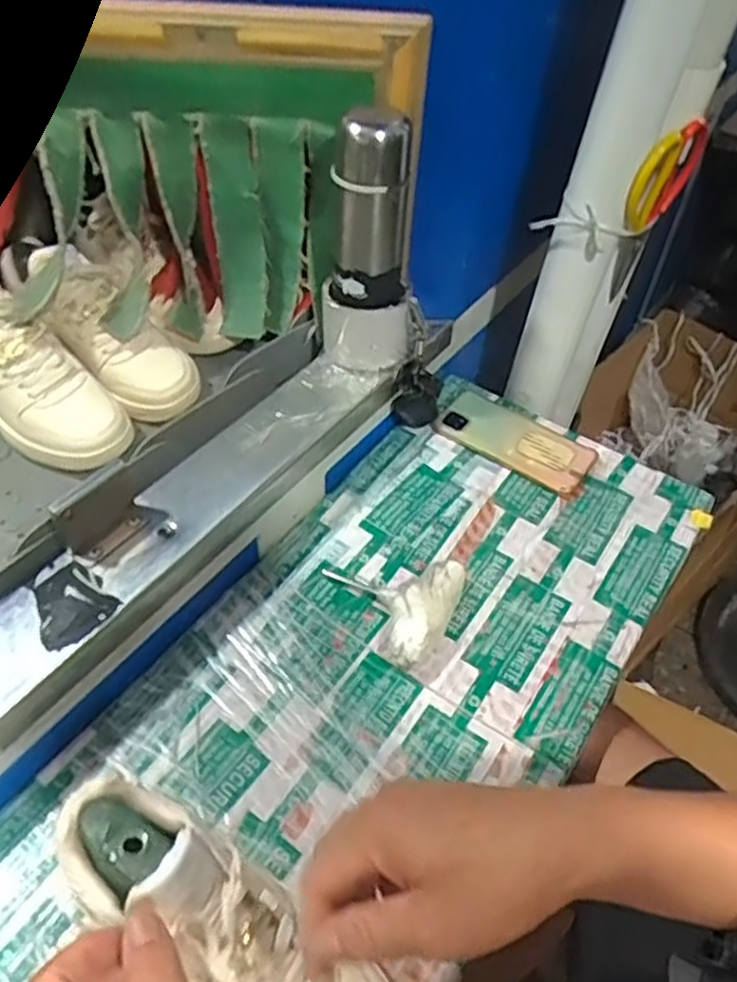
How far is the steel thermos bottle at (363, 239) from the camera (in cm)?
69.4
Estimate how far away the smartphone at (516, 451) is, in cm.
79.7
